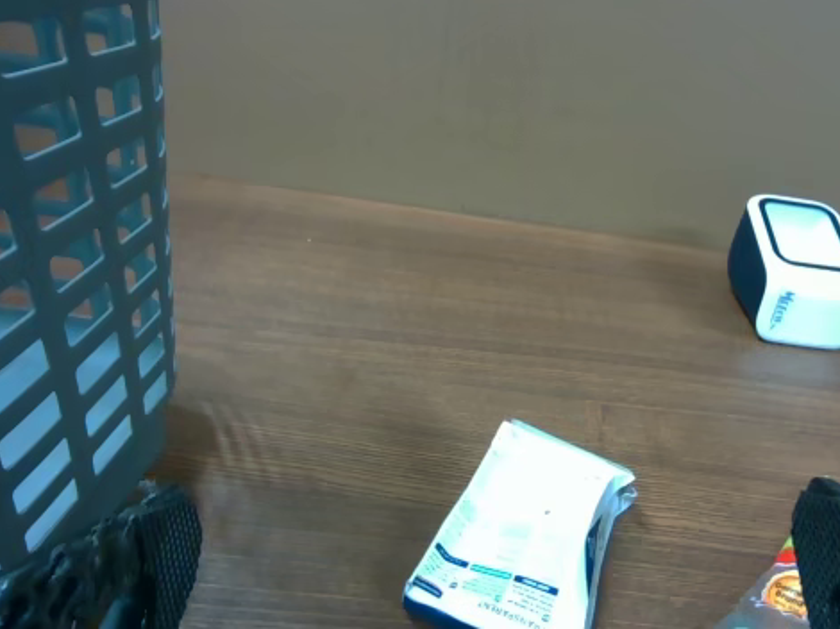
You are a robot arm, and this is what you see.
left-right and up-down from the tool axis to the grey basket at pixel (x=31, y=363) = Left 153 millimeters, down 27 millimeters.
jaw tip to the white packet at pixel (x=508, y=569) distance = 175 millimeters.
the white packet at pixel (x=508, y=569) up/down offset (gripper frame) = Down 140 millimeters.
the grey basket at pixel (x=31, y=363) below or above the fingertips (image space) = Above.
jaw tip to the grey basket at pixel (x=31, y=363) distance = 179 millimeters.
